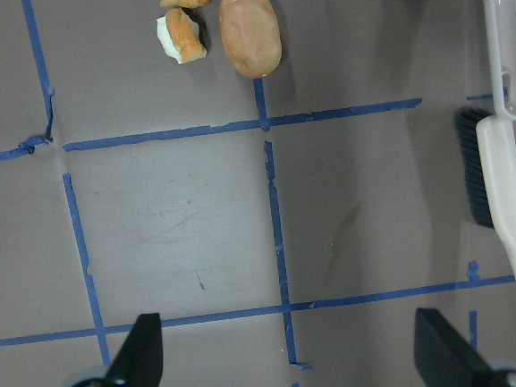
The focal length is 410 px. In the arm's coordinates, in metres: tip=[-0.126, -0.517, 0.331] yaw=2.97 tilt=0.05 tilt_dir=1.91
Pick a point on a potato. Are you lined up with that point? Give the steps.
Potato: at (247, 18)
Where the gripper would land: (258, 178)
Offset right in the image ≈ -0.010 m
Offset up in the image ≈ 0.168 m
Image right, in the arm's axes = (cos(yaw), sin(yaw)) = (cos(2.97), sin(2.97)) = (-0.985, 0.171)
Image up, in the arm's axes = (-sin(yaw), cos(yaw)) = (-0.171, -0.985)
Move = offset right × image right + offset up × image up = -0.010 × (-0.985, 0.171) + 0.168 × (-0.171, -0.985) = (-0.019, -0.167) m
Target = tip + move = (-0.126, -0.517) + (-0.019, -0.167) = (-0.145, -0.684) m
Length of the move = √((-0.019)² + (-0.167)²) = 0.168 m
Lined up (within 0.02 m)? 0.168 ≥ 0.02, so no
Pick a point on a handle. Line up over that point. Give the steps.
Handle: at (507, 61)
Where the gripper would land: (258, 178)
Offset right in the image ≈ 0.242 m
Offset up in the image ≈ 0.122 m
Image right, in the arm's axes = (cos(yaw), sin(yaw)) = (cos(2.97), sin(2.97)) = (-0.985, 0.171)
Image up, in the arm's axes = (-sin(yaw), cos(yaw)) = (-0.171, -0.985)
Move = offset right × image right + offset up × image up = 0.242 × (-0.985, 0.171) + 0.122 × (-0.171, -0.985) = (-0.259, -0.079) m
Target = tip + move = (-0.126, -0.517) + (-0.259, -0.079) = (-0.385, -0.596) m
Length of the move = √((-0.259)² + (-0.079)²) = 0.271 m
Lined up before the move (within 0.02 m)? 0.271 ≥ 0.02, so no
